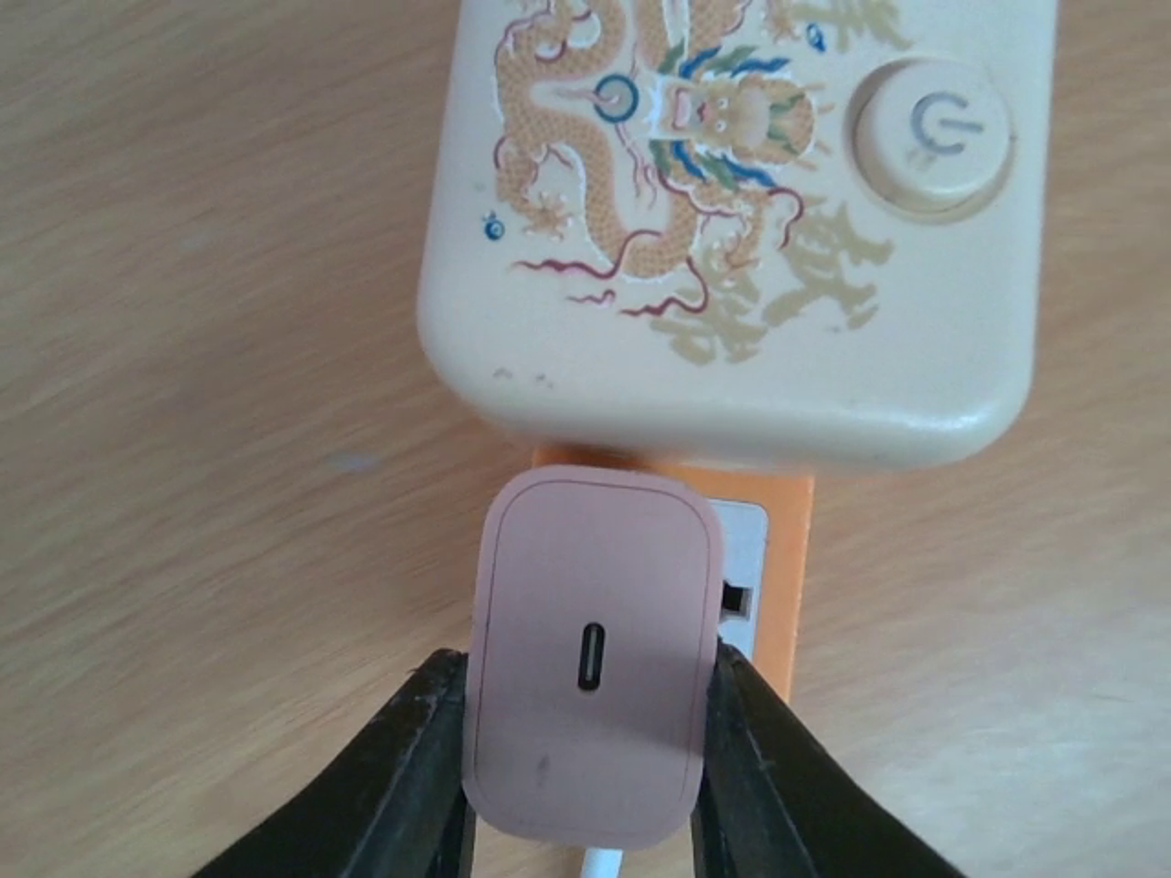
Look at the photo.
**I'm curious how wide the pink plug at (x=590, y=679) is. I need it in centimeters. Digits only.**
2.7

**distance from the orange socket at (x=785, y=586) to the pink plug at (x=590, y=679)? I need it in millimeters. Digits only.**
54

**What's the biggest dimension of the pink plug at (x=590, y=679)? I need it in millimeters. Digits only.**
41

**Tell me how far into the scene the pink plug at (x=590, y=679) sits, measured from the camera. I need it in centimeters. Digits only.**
7.8

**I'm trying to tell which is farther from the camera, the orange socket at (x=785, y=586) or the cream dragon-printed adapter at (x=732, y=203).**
orange socket

